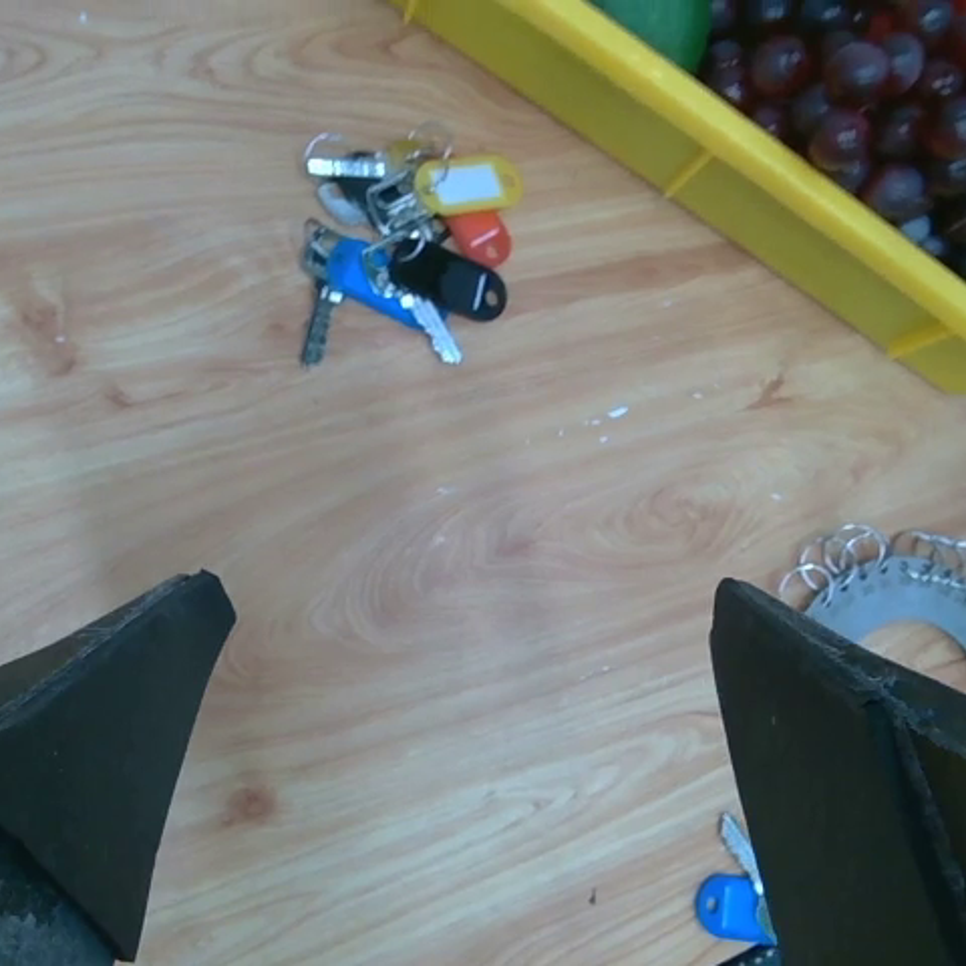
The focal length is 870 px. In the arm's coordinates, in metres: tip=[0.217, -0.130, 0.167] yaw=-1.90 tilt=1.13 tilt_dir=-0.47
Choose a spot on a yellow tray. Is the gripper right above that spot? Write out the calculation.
Yellow tray: at (630, 101)
Going straight down, the gripper lands at: (327, 635)
Gap right in the image ≈ 0.098 m
Gap up in the image ≈ 0.197 m
Image right, in the arm's axes = (cos(yaw), sin(yaw)) = (cos(-1.90), sin(-1.90)) = (-0.323, -0.946)
Image up, in the arm's axes = (-sin(yaw), cos(yaw)) = (0.946, -0.323)
Move = gap right · image right + gap up · image up = 0.098 · (-0.323, -0.946) + 0.197 · (0.946, -0.323) = (0.155, -0.156) m
New position = tip + move = (0.217, -0.130) + (0.155, -0.156) = (0.372, -0.286) m
Length of the move = √(0.155² + (-0.156)²) = 0.220 m
Lined up (within 0.02 m)? 0.220 ≥ 0.02, so no
